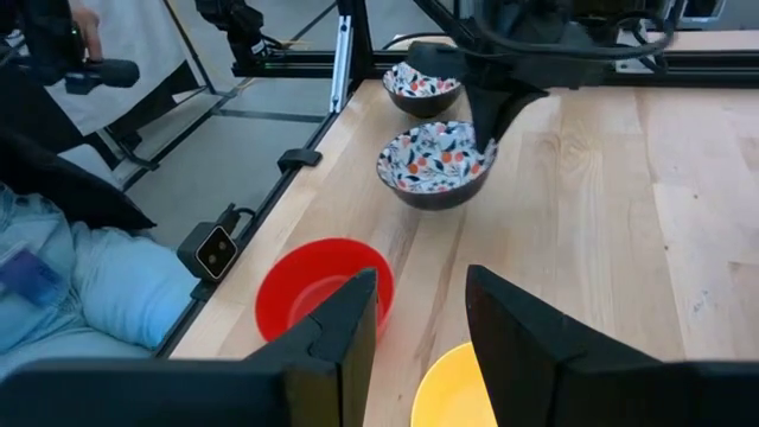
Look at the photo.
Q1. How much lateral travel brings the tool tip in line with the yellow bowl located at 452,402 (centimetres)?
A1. Best guess: 4.1 cm to the right.

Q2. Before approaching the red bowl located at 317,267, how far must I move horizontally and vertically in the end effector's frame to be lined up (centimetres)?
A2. You'd move 7.3 cm to the left and 12.2 cm down.

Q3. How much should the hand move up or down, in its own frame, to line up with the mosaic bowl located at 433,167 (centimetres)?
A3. Shift 4.2 cm down.

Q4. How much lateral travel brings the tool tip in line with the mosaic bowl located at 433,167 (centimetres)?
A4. Best guess: 4.6 cm to the right.

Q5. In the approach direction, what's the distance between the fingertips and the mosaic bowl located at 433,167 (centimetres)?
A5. The mosaic bowl located at 433,167 is 31.7 cm ahead.

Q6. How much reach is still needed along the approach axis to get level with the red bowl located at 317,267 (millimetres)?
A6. Estimated 236 mm.

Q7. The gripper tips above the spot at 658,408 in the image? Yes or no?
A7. Yes.

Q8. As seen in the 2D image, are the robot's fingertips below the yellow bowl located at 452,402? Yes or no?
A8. No.

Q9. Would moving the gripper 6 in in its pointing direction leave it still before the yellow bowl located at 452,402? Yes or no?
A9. no

